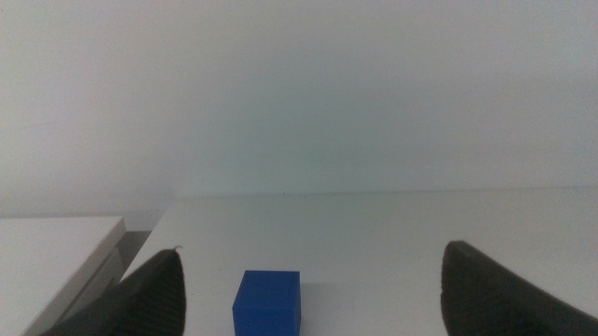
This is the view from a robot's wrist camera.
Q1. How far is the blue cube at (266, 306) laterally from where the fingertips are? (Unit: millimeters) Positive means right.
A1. -29

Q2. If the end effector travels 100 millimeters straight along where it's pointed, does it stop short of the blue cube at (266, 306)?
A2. yep

